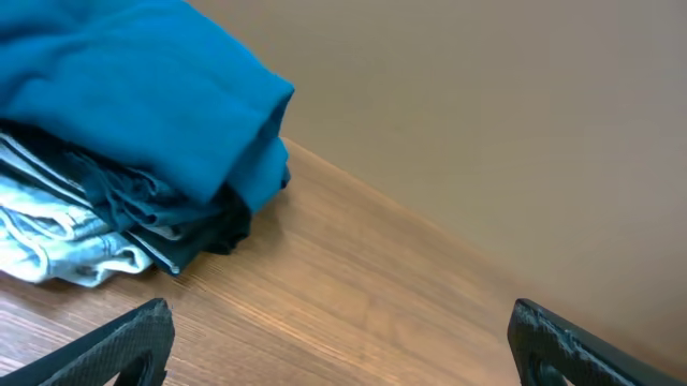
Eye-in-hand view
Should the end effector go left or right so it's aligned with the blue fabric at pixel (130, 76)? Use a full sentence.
The blue fabric at pixel (130, 76) is positioned to the gripper's left.
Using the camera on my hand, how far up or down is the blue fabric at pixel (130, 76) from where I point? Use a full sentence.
The gripper's vertical error to the blue fabric at pixel (130, 76), expressed in its own frame, is 3.7 centimetres up.
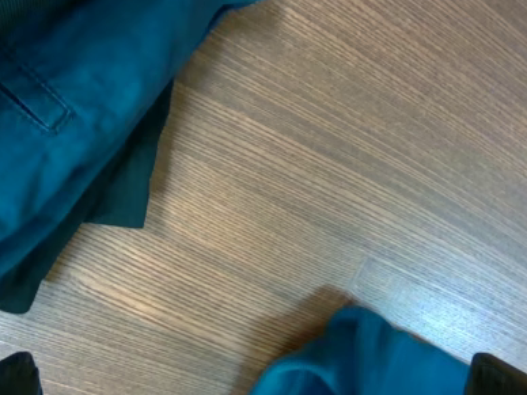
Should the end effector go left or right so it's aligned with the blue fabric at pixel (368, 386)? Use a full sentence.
The blue fabric at pixel (368, 386) is positioned to the gripper's right.
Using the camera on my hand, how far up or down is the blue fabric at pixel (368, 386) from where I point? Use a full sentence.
The gripper's vertical error to the blue fabric at pixel (368, 386), expressed in its own frame, is 15.9 centimetres down.
